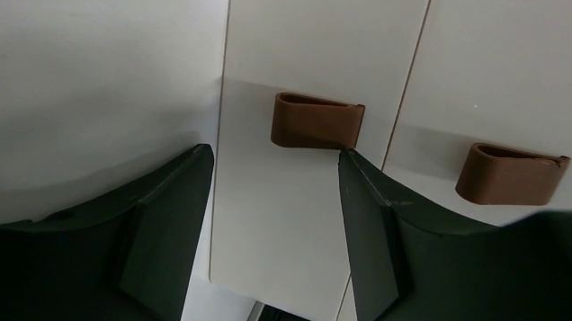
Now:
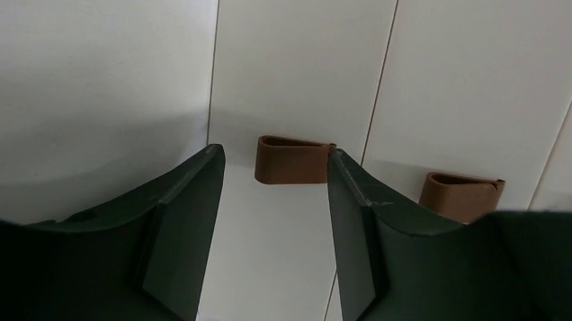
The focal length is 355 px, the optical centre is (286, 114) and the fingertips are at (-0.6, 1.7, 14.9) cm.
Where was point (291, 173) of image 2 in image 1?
[312, 135]
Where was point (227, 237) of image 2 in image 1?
[241, 201]
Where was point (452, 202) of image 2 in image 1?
[502, 178]
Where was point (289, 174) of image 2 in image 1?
[309, 137]
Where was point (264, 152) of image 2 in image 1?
[282, 110]
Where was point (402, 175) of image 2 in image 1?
[442, 144]
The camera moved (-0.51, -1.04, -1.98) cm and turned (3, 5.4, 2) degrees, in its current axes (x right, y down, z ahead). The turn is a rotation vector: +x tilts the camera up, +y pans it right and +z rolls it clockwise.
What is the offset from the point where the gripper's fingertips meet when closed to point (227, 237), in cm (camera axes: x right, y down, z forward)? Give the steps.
Same point in image 1: (241, 201)
Lens distortion: small
Without the rotation = (241, 201) rotated by (-3, -5.4, -2) degrees = (209, 225)
Parallax in x = 209 − 227 = -18 px
Pixels from centre = 209 − 286 = -77 px
Depth = (focal length × move right − pixels from centre × move ahead) / parallax = (355 × (-0.51) − (-77) × (-1.98)) / (-18) = (-181.05 − 152.46) / (-18) = -333.51 / (-18) = 18.5 cm
Right of the camera = (x − centre x) × depth / focal length = (227 − 286) × 18.5 / 355 = -3.1 cm
Down from the camera = (y − centre y) × depth / focal length = (237 − 114) × 18.5 / 355 = 6.4 cm
From the fingertips = (right, down, depth) − fingertips = (-3.1, 6.4, 18.5) − (-0.6, 1.7, 14.9) = (-2.5, 4.7, 3.6) cm
Would closing now pinch that exact spot? no
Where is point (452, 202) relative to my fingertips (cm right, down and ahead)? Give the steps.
Same point in image 1: (502, 178)
Lens distortion: small
Without the rotation = (502, 178) rotated by (-3, -5.4, -2) degrees = (463, 187)
Parallax in y = 187 − 202 = -15 px
Pixels from centre = 187 − 114 = 73 px
Depth = (focal length × move down − pixels from centre × move ahead) / parallax = (355 × (-1.04) − 73 × (-1.98)) / (-15) = (-369.2 − (-144.54)) / (-15) = -224.66 / (-15) = 15.0 cm
Right of the camera = (x − centre x) × depth / focal length = (452 − 286) × 15.0 / 355 = 7.0 cm
Down from the camera = (y − centre y) × depth / focal length = (202 − 114) × 15.0 / 355 = 3.7 cm
From the fingertips = (right, down, depth) − fingertips = (7.0, 3.7, 15.0) − (-0.6, 1.7, 14.9) = (7.6, 2.0, 0.1) cm
Would closing now pinch that exact spot? no
